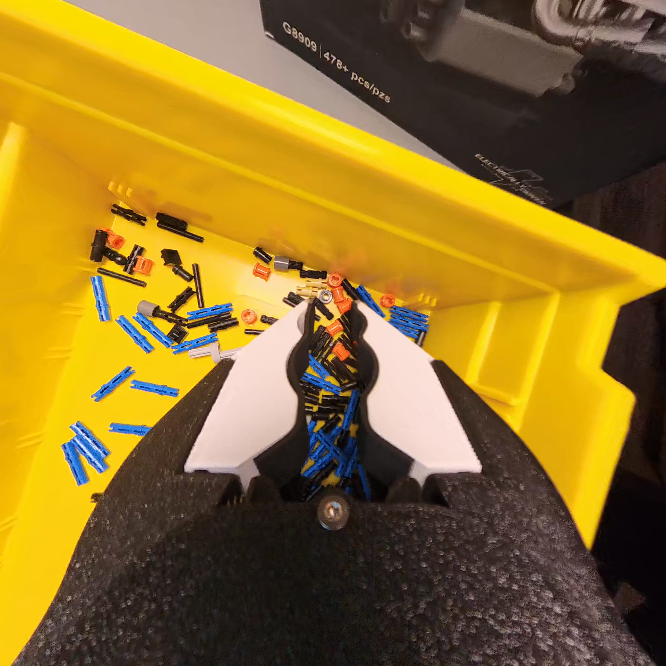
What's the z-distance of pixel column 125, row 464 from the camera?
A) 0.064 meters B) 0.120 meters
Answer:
A) 0.064 meters
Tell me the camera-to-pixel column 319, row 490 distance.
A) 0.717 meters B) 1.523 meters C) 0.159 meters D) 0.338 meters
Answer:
C) 0.159 meters
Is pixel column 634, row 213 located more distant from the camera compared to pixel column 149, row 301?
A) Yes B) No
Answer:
A) Yes
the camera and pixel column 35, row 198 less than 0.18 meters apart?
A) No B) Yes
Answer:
B) Yes
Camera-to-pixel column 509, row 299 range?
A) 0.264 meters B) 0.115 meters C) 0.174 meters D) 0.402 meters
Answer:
B) 0.115 meters
